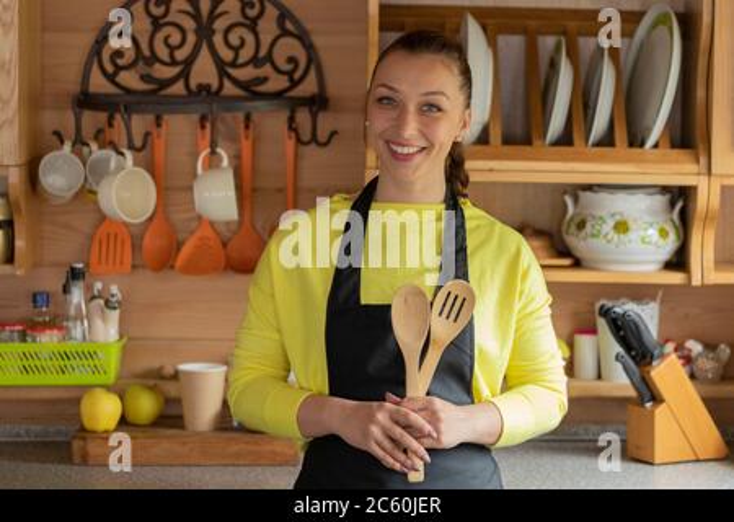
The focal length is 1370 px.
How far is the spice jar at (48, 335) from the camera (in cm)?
256.2
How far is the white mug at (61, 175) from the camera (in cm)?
256.6
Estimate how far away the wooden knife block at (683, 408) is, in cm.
250.6
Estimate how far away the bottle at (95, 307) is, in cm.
258.4
